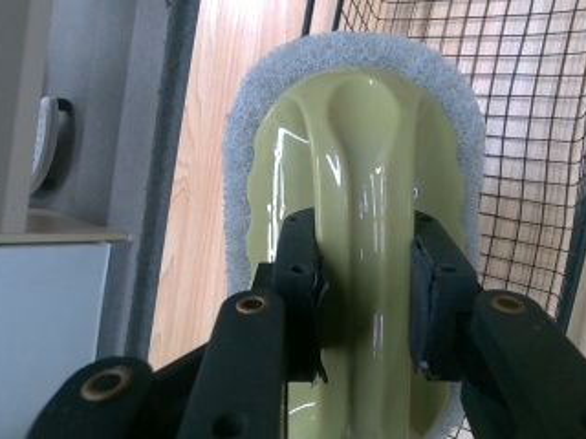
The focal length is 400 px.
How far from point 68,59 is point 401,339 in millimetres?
1952

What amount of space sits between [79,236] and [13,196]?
0.712 feet

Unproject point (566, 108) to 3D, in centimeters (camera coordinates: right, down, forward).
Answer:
(16.5, -6.7, 22.8)

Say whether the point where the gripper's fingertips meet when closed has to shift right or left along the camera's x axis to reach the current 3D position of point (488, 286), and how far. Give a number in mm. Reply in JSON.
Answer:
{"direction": "right", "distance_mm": 111}

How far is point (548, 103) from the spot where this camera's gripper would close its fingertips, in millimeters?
201

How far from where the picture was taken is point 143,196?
1371 mm

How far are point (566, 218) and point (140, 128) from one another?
4.538 feet

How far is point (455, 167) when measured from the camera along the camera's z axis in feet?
0.32

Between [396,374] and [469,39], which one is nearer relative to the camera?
[396,374]

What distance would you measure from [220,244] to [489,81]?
0.864 feet

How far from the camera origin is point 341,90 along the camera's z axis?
0.09 m

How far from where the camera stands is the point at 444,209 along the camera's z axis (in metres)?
0.10

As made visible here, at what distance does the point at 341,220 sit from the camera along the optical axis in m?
0.08

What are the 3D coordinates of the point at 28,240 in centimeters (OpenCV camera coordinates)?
(-75.5, 6.0, 117.9)

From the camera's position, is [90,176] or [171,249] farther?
[90,176]

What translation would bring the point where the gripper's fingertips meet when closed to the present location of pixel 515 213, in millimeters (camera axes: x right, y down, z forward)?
(125, -12, 130)

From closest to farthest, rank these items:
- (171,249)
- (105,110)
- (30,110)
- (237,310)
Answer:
(237,310), (171,249), (30,110), (105,110)

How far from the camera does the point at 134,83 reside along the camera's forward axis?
1413mm

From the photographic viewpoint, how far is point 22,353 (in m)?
1.22

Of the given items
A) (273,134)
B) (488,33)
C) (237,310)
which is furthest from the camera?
(488,33)

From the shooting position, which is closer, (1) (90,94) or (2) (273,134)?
(2) (273,134)

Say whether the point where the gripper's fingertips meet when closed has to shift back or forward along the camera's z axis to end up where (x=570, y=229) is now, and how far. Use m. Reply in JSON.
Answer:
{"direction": "forward", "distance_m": 0.115}

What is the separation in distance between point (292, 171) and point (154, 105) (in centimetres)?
138.7

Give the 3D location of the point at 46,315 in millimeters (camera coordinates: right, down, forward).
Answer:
(-745, 292, 1247)

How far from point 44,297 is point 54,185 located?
25.72 inches

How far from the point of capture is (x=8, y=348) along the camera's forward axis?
118.8 centimetres

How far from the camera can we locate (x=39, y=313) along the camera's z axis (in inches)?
48.38
